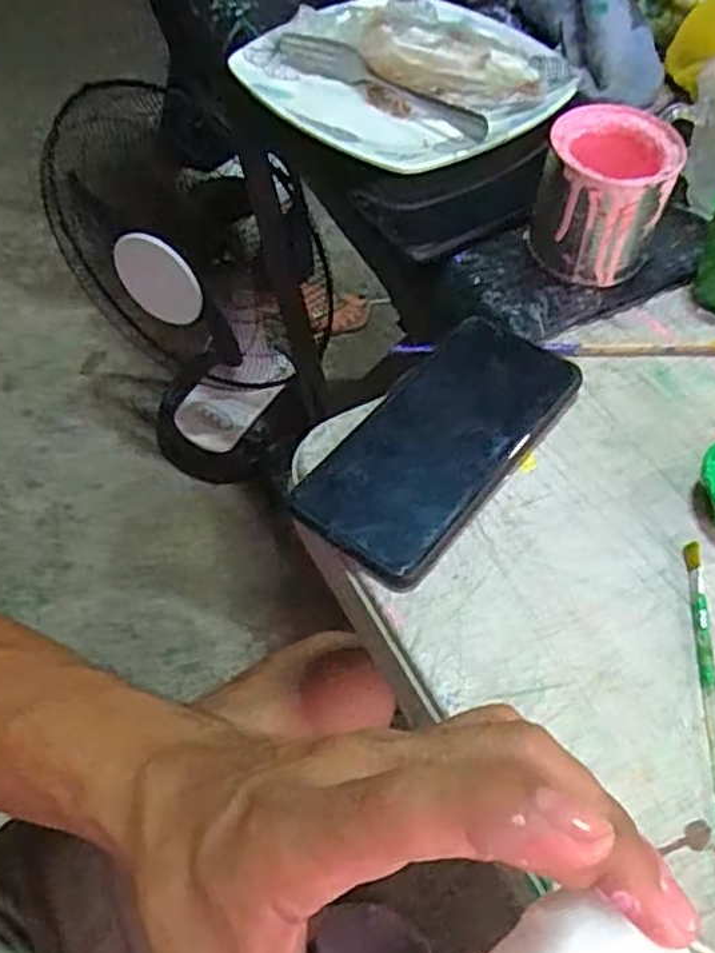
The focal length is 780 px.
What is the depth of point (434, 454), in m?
0.389
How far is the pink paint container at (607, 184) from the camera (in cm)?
45.0
